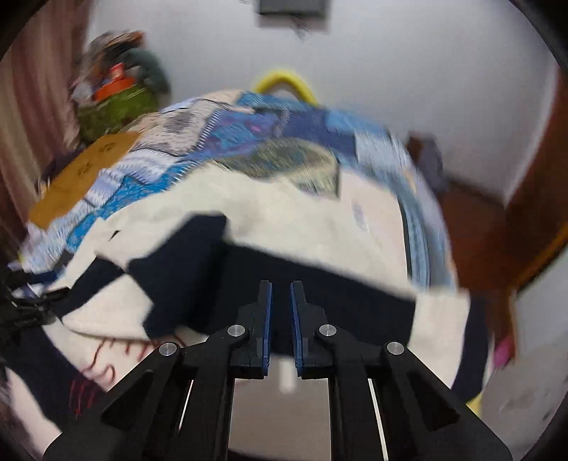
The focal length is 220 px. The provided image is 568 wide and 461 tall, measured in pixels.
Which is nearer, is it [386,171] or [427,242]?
[427,242]

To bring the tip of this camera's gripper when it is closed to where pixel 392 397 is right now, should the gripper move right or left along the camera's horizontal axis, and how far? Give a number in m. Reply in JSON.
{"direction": "right", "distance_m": 0.034}

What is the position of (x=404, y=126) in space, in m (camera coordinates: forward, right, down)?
(1.175, 0.861, -0.743)

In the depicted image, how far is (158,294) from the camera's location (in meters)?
0.149

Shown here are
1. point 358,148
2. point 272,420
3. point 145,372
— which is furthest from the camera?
point 358,148

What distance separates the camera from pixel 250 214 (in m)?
0.236

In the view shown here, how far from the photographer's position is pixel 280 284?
200mm

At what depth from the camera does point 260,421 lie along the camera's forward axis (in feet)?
0.401

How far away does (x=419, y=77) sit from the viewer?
0.879 meters

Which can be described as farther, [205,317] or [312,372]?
[205,317]

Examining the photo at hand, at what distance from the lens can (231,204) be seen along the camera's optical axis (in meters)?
0.246

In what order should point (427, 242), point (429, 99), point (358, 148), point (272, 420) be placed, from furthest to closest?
point (429, 99) > point (358, 148) > point (427, 242) > point (272, 420)

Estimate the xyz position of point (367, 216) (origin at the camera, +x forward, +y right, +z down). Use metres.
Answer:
(0.263, 0.114, -0.024)

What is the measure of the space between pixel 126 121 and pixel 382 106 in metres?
1.560

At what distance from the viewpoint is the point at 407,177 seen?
437 millimetres

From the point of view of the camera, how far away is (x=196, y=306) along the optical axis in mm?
176

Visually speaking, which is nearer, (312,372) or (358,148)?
(312,372)

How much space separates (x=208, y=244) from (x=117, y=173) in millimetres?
444

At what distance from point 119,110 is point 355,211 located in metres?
1.559

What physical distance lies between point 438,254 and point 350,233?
141mm

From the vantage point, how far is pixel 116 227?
254mm

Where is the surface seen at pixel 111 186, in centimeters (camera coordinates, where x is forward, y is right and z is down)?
(41.8, -40.8, -12.0)

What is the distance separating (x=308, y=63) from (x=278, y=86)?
0.823 feet

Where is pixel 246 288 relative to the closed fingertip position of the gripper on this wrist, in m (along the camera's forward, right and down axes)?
(0.068, -0.029, 0.012)

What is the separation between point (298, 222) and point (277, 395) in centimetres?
16.7

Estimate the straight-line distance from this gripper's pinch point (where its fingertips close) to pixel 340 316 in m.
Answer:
0.087

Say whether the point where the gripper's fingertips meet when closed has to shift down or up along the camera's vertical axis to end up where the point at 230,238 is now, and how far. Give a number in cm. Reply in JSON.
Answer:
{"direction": "up", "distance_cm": 3.4}
